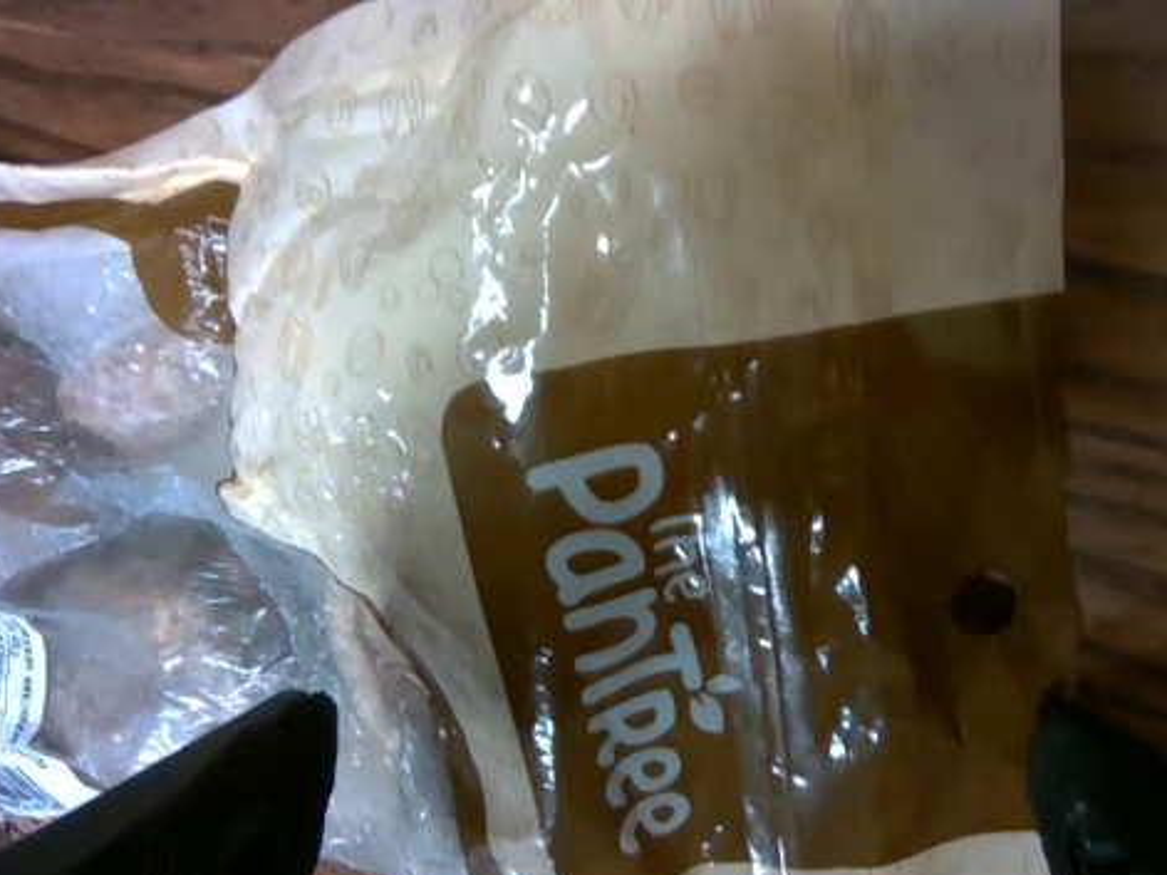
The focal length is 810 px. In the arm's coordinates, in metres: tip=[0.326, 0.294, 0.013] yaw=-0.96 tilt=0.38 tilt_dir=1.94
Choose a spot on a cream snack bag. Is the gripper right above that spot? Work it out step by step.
Cream snack bag: pixel (647, 234)
Where the gripper would land: (684, 737)
Error right in the image ≈ -0.002 m
Error up in the image ≈ 0.058 m
Image right, in the arm's axes = (cos(yaw), sin(yaw)) = (cos(-0.96), sin(-0.96)) = (0.574, -0.819)
Image up, in the arm's axes = (-sin(yaw), cos(yaw)) = (0.819, 0.574)
Move = error right * image right + error up * image up = -0.002 * (0.574, -0.819) + 0.058 * (0.819, 0.574) = (0.046, 0.035) m
Goal = tip + move = (0.326, 0.294) + (0.046, 0.035) = (0.372, 0.329) m
Distance to move = sqrt(0.046^2 + 0.035^2) = 0.058 m
Lined up (within 0.02 m)? 0.058 >= 0.02, so no
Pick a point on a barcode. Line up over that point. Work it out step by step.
Barcode: pixel (18, 791)
Where the gripper would land: (684, 737)
Error right in the image ≈ -0.126 m
Error up in the image ≈ -0.045 m
Image right, in the arm's axes = (cos(yaw), sin(yaw)) = (cos(-0.96), sin(-0.96)) = (0.574, -0.819)
Image up, in the arm's axes = (-sin(yaw), cos(yaw)) = (0.819, 0.574)
Move = error right * image right + error up * image up = -0.126 * (0.574, -0.819) + (-0.045) * (0.819, 0.574) = (-0.109, 0.077) m
Goal = tip + move = (0.326, 0.294) + (-0.109, 0.077) = (0.217, 0.371) m
Distance to move = sqrt((-0.109)^2 + 0.077^2) = 0.133 m
Lined up to begin with (within 0.02 m)? 0.133 >= 0.02, so no
